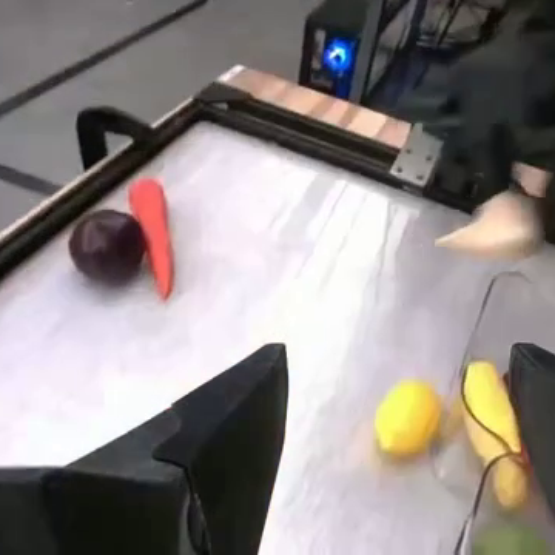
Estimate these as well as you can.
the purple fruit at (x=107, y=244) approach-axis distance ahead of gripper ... 0.337 m
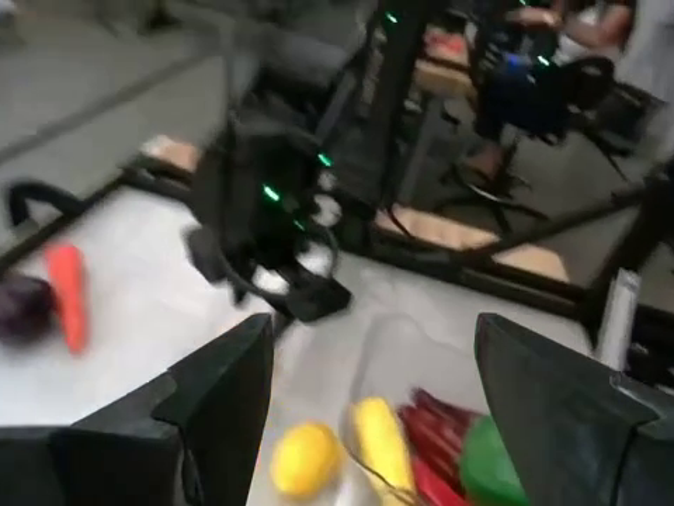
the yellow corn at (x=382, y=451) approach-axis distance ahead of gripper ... 0.223 m
